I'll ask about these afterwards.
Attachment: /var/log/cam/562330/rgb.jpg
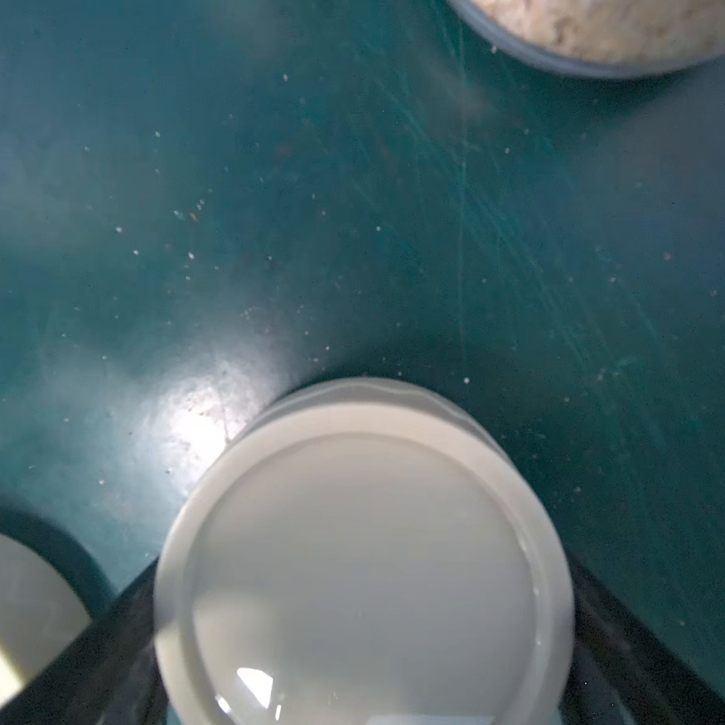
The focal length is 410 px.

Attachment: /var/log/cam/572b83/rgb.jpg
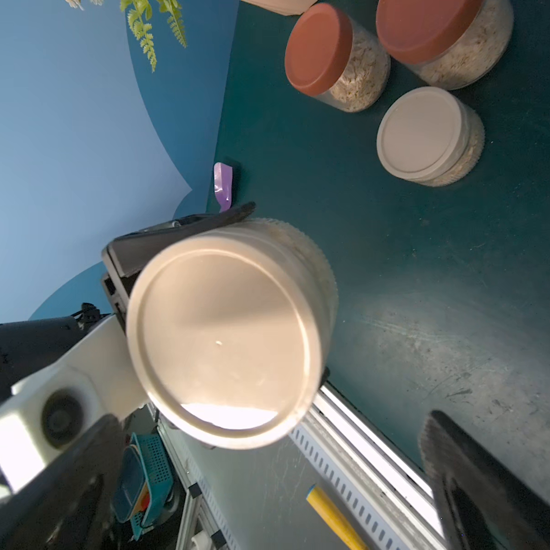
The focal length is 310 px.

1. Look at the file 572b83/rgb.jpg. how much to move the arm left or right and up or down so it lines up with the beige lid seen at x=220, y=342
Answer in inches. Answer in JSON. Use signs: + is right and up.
{"right_in": -0.7, "up_in": 0.3}
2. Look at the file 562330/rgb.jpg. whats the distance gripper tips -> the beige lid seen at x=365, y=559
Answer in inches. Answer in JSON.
{"estimate_in": 1.1}
